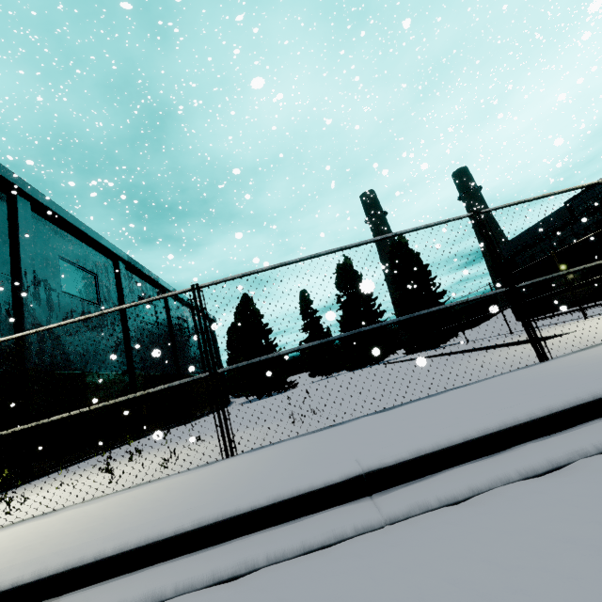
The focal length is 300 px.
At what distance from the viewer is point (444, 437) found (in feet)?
8.95

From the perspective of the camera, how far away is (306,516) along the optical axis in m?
2.48

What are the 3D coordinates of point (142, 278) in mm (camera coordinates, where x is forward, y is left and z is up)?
(31484, 16578, 2312)

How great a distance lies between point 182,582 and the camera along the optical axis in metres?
2.06

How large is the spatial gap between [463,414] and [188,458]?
16.9 ft

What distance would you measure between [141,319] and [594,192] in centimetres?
4497

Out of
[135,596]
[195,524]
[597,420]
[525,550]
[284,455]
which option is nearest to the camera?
[525,550]

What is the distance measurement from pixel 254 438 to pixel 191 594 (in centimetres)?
408

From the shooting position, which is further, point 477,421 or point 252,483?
point 252,483

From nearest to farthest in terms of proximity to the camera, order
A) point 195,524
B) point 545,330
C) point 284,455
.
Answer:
point 195,524
point 284,455
point 545,330

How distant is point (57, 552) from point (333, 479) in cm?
249

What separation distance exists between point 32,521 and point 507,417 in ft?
21.1

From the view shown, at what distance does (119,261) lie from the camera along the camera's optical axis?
88.3 ft

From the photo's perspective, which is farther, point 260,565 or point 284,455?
point 284,455

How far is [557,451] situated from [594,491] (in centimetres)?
49

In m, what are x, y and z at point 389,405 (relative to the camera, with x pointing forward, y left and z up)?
(5.25, -1.55, -1.83)

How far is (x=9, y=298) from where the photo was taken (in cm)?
1537

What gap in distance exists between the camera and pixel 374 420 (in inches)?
174

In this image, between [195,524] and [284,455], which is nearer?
[195,524]

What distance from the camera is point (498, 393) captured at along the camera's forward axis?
3.88m

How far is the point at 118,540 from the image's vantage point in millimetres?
2523

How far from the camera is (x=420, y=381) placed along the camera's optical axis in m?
7.35

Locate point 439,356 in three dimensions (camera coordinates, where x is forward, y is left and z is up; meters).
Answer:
(16.62, -7.66, -3.04)
